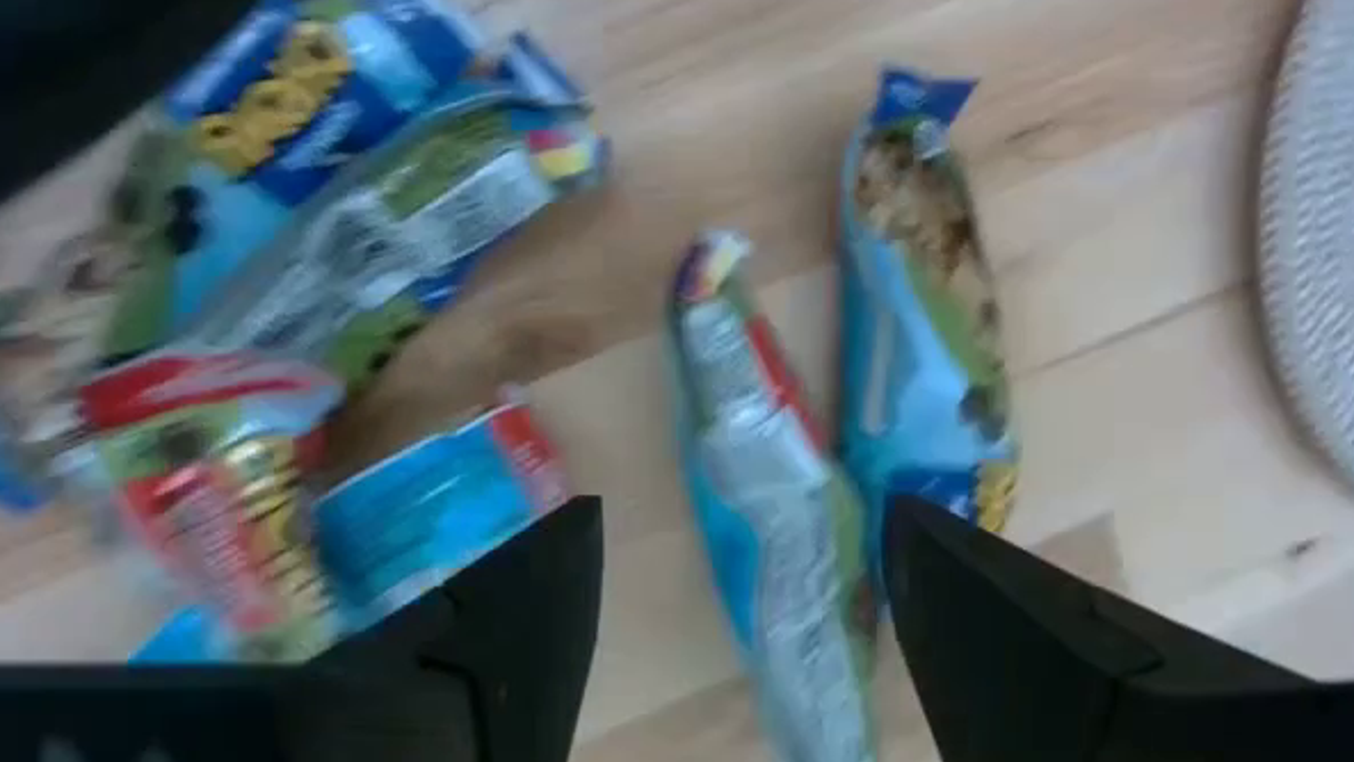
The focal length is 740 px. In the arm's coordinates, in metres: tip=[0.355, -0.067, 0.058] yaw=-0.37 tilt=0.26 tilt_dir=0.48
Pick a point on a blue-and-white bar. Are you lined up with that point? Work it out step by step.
Blue-and-white bar: at (761, 521)
Where the gripper would land: (700, 468)
Error right in the image ≈ 0.012 m
Error up in the image ≈ -0.011 m
Image right, in the arm's axes = (cos(yaw), sin(yaw)) = (cos(-0.37), sin(-0.37)) = (0.932, -0.362)
Image up, in the arm's axes = (-sin(yaw), cos(yaw)) = (0.362, 0.932)
Move = error right × image right + error up × image up = 0.012 × (0.932, -0.362) + (-0.011) × (0.362, 0.932) = (0.007, -0.015) m
Goal = tip + move = (0.355, -0.067) + (0.007, -0.015) = (0.362, -0.082) m
Length of the move = √(0.007² + (-0.015)²) = 0.017 m
Lined up (within 0.02 m)? 0.017 < 0.02, so yes
